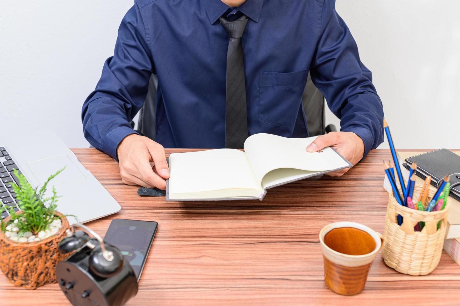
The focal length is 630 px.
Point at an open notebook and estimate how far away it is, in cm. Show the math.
Pixel: (247, 169)
Endpoints: (167, 181), (338, 154)
Apparent size = sqrt((338 - 167)^2 + (181 - 154)^2) = 173 px
Real size: about 25.6 cm
Depth = focal length * real size / apparent size = 630 * 25.6 / 173 = 93.2 cm
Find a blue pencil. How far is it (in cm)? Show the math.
Pixel: (394, 155)
Endpoints: (384, 119), (404, 194)
Apparent size = sqrt((404 - 384)^2 + (194 - 119)^2) = 78 px
Real size: about 9.5 cm
Depth = focal length * real size / apparent size = 630 * 9.5 / 78 = 76.7 cm
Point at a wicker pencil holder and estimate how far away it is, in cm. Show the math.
Pixel: (411, 241)
Endpoints: (407, 273), (420, 186)
Apparent size = sqrt((420 - 407)^2 + (273 - 186)^2) = 88 px
Real size: about 10.7 cm
Depth = focal length * real size / apparent size = 630 * 10.7 / 88 = 76.6 cm
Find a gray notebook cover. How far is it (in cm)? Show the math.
Pixel: (253, 197)
Endpoints: (166, 200), (352, 165)
Apparent size = sqrt((352 - 166)^2 + (200 - 165)^2) = 189 px
Real size: about 26.7 cm
Depth = focal length * real size / apparent size = 630 * 26.7 / 189 = 89.0 cm
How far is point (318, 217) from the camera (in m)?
0.887
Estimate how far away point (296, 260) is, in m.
0.801
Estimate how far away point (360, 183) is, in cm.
97.9
